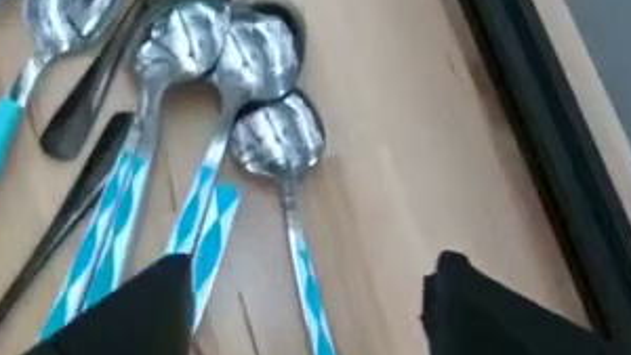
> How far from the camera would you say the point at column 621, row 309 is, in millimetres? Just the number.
264
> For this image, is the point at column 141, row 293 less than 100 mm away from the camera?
yes
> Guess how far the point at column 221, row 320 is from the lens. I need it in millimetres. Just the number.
253
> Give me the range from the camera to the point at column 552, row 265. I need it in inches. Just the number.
10.8
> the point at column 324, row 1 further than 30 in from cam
no
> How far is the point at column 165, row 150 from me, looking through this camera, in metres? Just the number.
0.267
